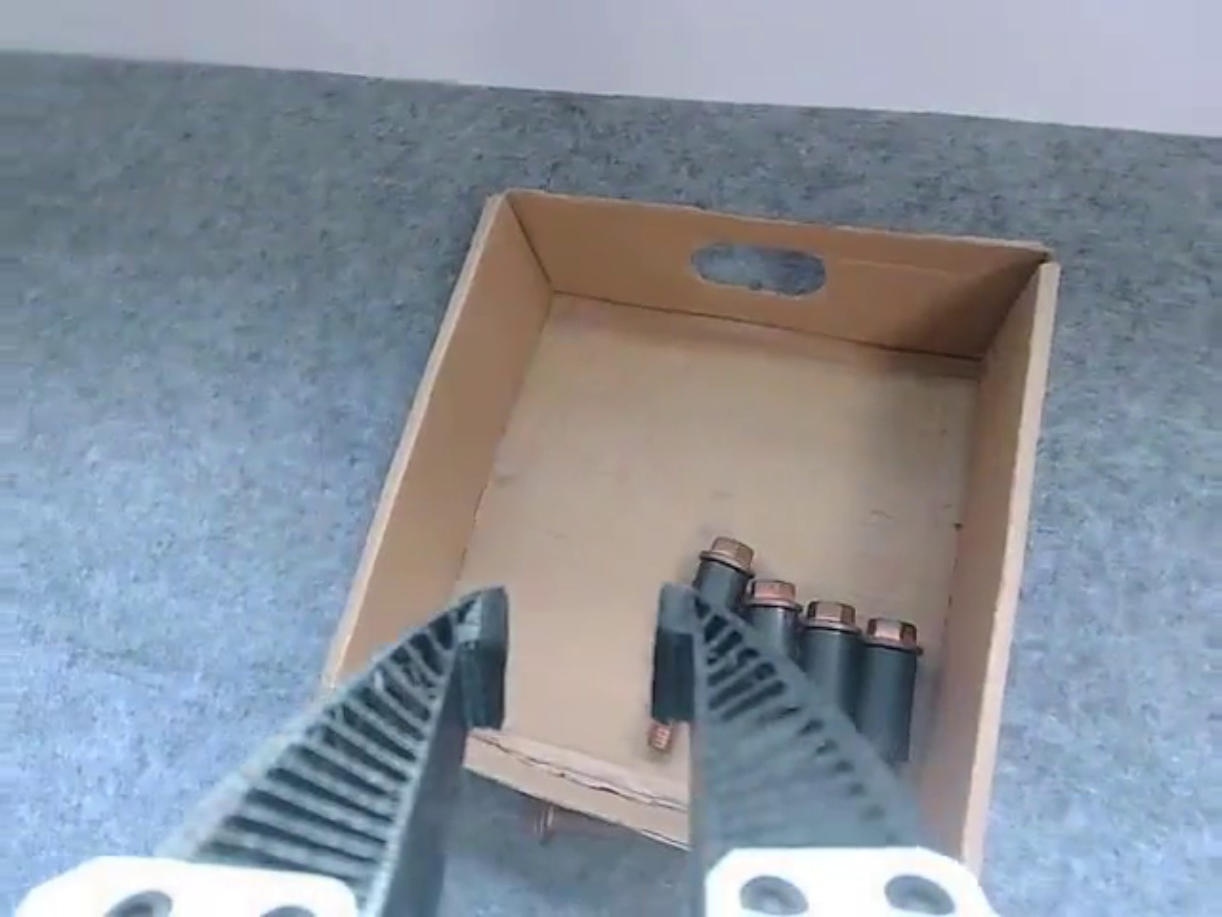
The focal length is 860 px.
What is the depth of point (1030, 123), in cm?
34.9
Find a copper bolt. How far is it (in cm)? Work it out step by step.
Position in the image: (884, 631)
Endpoints: (868, 628), (917, 637)
Size in the image = √((917 − 868)² + (637 − 628)²) = 50 px
Actual size ≈ 1.6 cm
Depth = focal length × actual size ÷ size in the image = 860 × 1.6 ÷ 50 = 27.5 cm
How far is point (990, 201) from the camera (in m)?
0.343
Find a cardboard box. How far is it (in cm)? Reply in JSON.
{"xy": [621, 409], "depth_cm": 35.0}
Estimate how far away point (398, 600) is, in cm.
29.9
